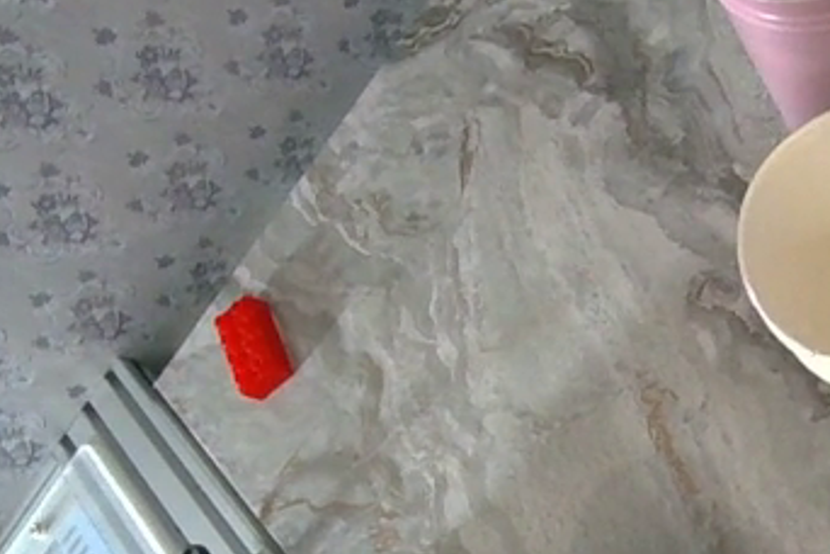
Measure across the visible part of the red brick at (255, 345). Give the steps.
Actual size ≈ 3.8 cm
Edges: (226, 357), (283, 336)
Size in the image = sqrt((283 - 226)^2 + (357 - 336)^2) = 61 px
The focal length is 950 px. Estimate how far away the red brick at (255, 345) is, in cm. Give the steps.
Depth = focal length * actual size / size in the image = 950 * 3.8 / 61 = 59.2 cm
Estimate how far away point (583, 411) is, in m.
0.509
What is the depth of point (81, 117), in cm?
58.9
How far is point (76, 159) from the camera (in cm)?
60.2
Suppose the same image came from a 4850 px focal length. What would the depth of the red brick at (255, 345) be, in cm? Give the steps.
Depth = focal length * actual size / size in the image = 4850 * 3.8 / 61 = 302.1 cm
